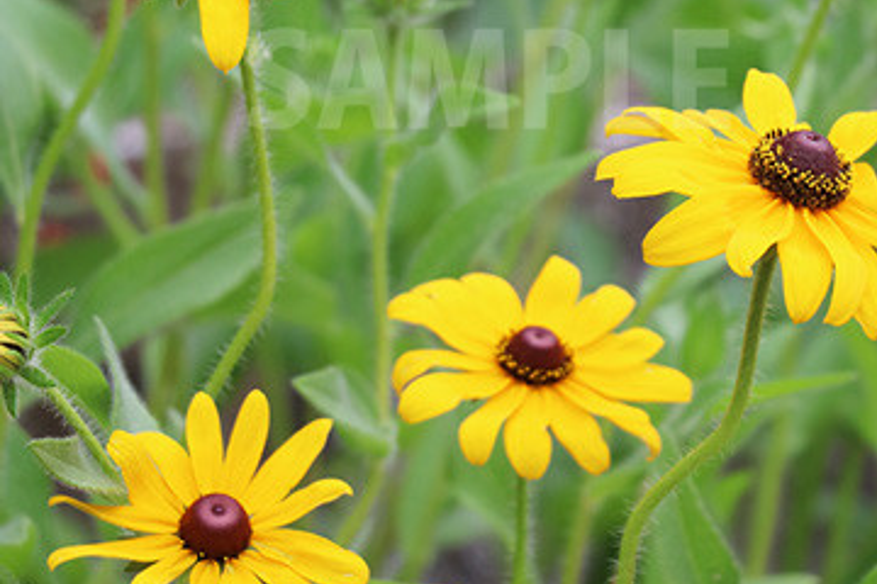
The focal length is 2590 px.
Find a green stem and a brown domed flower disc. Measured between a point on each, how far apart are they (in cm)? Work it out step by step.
Green stem: at (646, 512), depth ≈ 40.7 cm
Brown domed flower disc: at (800, 169), depth ≈ 38.9 cm
Gap in the image plane ≈ 5.9 cm
Depth gap = 40.7 - 38.9 = 1.8 cm
Distance = sqrt(gap in the image plane^2 + depth gap^2) = sqrt(5.9^2 + 1.8^2) = 6.2 cm
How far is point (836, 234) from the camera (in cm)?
38.7
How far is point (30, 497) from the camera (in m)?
0.52
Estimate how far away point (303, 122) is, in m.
0.51
